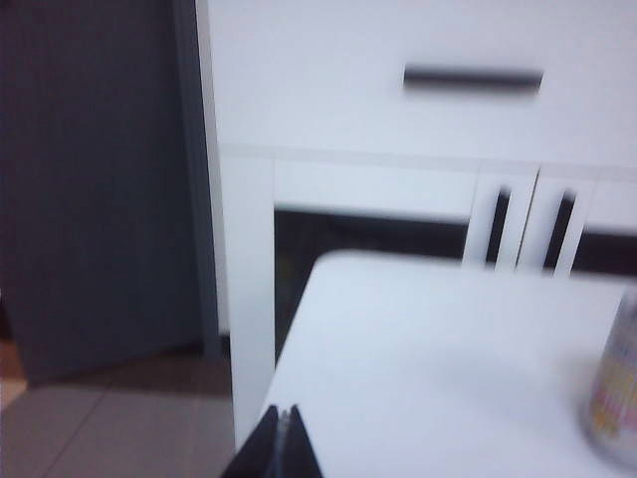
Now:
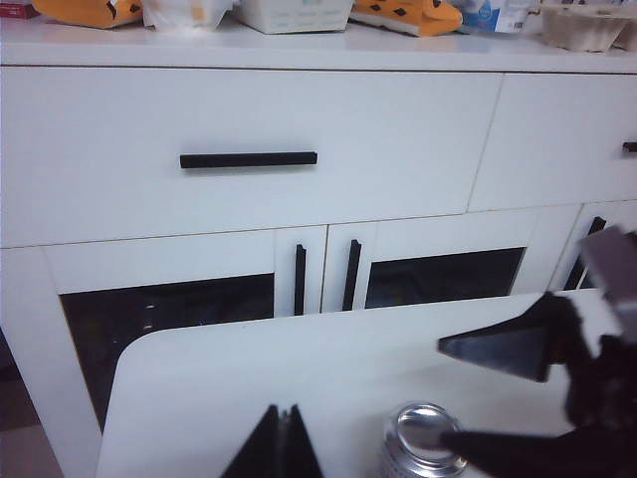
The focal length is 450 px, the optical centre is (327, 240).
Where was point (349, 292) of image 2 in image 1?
[551, 263]
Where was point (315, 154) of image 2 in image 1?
[539, 76]
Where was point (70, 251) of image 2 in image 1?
[292, 163]
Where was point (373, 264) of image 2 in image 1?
[585, 234]
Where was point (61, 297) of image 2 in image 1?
[275, 213]
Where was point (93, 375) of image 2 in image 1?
[282, 298]
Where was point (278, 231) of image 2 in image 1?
[482, 171]
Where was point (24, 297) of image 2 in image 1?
[248, 202]
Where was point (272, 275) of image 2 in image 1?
[466, 223]
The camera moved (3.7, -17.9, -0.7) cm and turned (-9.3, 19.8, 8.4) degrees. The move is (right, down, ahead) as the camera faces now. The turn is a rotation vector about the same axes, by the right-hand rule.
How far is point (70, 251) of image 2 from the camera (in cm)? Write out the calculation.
In image 1: (292, 163)
Lens distortion: small
Without the rotation = (292, 163) rotated by (9.3, -19.8, -8.4) degrees = (100, 92)
Shift in y = 92 − 251 = -159 px
Pixels from centre = 92 − 240 = -148 px
Depth = (focal length × move down − pixels from centre × move ahead) / shift = (450 × (-17.9) − (-148) × (-0.7)) / (-159) = (-8055 − 103.6) / (-159) = -8158.6 / (-159) = 51.3 cm
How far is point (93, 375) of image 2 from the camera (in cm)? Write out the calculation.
In image 1: (282, 298)
Lens distortion: small
Without the rotation = (282, 298) rotated by (9.3, -19.8, -8.4) degrees = (118, 245)
Shift in y = 245 − 375 = -130 px
Pixels from centre = 245 − 240 = 5 px
Depth = (focal length × move down − pixels from centre × move ahead) / shift = (450 × (-17.9) − 5 × (-0.7)) / (-130) = (-8055 − (-3.5)) / (-130) = -8051.5 / (-130) = 61.9 cm
